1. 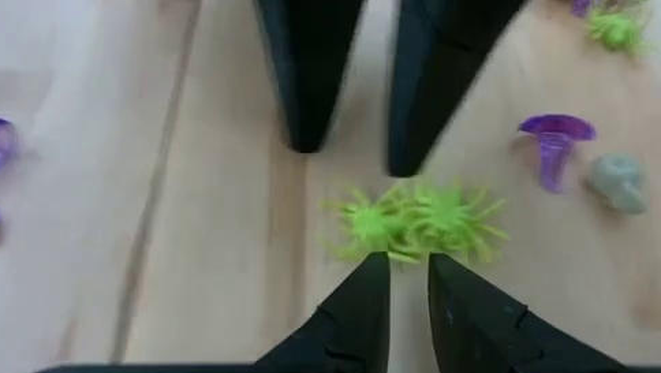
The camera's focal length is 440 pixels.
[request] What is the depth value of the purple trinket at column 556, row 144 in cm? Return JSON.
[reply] {"value_cm": 13.9}
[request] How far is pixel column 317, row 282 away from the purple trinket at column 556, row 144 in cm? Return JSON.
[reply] {"value_cm": 8.9}
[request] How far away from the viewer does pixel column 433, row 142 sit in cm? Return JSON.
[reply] {"value_cm": 11.1}
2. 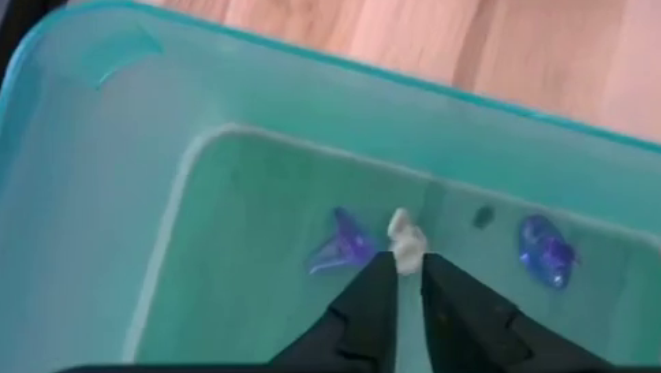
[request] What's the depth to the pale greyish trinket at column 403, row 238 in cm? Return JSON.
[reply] {"value_cm": 14.0}
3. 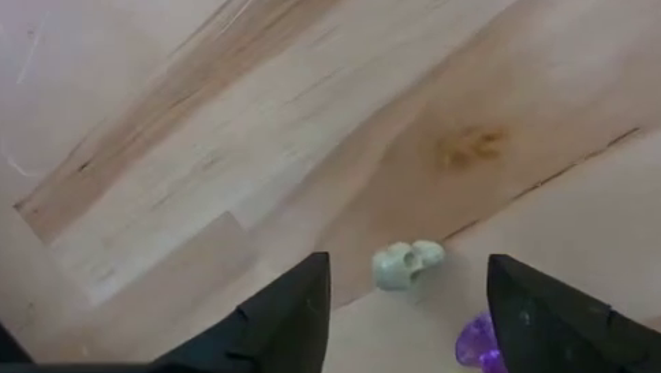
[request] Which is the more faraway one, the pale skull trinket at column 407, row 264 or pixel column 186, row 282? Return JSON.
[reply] {"value": "pixel column 186, row 282"}
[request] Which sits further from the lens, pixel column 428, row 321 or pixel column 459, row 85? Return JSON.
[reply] {"value": "pixel column 428, row 321"}
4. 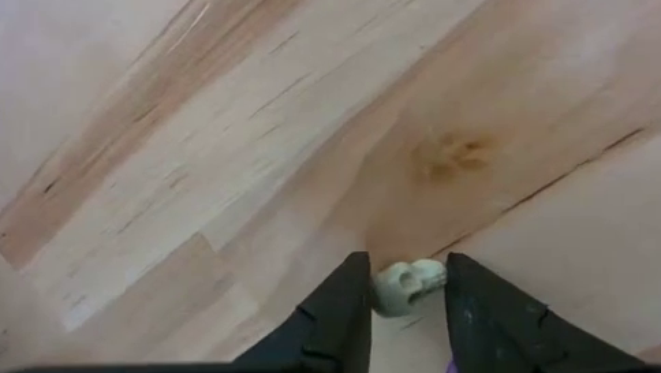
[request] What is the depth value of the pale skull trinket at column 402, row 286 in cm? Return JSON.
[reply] {"value_cm": 10.4}
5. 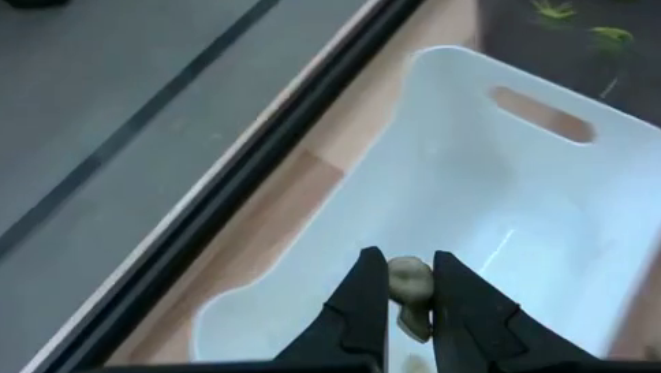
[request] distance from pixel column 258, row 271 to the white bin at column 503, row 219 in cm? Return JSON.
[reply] {"value_cm": 15.2}
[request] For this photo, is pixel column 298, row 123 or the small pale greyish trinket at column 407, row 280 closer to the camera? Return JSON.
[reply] {"value": "small pale greyish trinket at column 407, row 280"}
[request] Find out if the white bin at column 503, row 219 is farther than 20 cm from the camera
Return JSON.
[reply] {"value": true}
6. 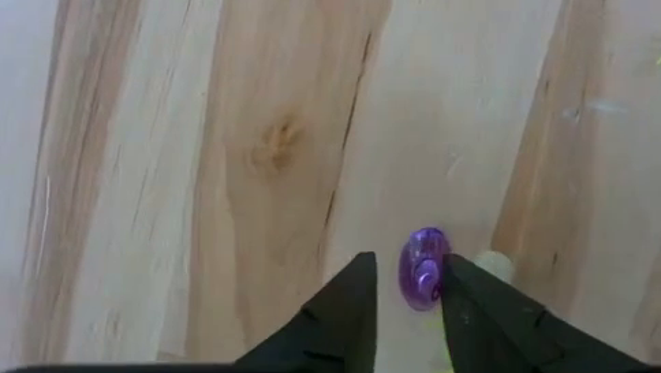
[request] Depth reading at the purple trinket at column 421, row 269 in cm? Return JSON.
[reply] {"value_cm": 12.1}
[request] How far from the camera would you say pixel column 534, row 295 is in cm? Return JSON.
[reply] {"value_cm": 12.1}
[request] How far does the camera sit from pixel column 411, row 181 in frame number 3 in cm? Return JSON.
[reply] {"value_cm": 11.6}
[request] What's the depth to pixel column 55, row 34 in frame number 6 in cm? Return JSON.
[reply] {"value_cm": 12.6}
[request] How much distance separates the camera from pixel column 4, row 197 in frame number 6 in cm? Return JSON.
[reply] {"value_cm": 13.5}
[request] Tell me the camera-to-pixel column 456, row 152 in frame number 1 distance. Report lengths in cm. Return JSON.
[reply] {"value_cm": 14.1}
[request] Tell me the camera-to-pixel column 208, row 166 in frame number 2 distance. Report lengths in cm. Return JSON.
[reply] {"value_cm": 14.9}
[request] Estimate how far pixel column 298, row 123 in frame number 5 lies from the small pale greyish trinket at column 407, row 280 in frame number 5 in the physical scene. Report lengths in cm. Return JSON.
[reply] {"value_cm": 21.7}
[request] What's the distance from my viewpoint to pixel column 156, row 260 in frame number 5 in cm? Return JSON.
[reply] {"value_cm": 28.0}
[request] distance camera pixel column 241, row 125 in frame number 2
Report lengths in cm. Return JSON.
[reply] {"value_cm": 15.0}
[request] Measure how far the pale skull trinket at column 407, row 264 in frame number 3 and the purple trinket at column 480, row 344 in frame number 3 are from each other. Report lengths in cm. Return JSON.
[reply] {"value_cm": 3.2}
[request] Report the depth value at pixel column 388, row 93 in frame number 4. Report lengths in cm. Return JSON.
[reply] {"value_cm": 9.9}
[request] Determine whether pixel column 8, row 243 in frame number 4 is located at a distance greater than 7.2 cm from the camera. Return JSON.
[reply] {"value": true}
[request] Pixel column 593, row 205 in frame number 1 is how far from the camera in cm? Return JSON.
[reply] {"value_cm": 12.9}
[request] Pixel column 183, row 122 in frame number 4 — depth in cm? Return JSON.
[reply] {"value_cm": 11.8}
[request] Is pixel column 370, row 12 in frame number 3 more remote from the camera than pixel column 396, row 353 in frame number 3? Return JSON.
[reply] {"value": false}
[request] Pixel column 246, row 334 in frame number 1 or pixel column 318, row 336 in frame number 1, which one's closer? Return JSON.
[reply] {"value": "pixel column 318, row 336 in frame number 1"}
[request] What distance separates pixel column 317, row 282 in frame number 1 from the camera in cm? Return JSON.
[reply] {"value_cm": 11.9}
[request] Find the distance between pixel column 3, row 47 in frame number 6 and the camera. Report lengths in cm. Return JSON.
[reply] {"value_cm": 12.8}
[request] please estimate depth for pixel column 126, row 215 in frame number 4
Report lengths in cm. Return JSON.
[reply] {"value_cm": 13.3}
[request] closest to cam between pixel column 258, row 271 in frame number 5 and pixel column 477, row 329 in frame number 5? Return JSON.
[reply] {"value": "pixel column 477, row 329 in frame number 5"}
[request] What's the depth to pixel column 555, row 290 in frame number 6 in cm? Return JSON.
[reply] {"value_cm": 12.0}
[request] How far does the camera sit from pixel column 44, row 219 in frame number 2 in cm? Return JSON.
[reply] {"value_cm": 10.3}
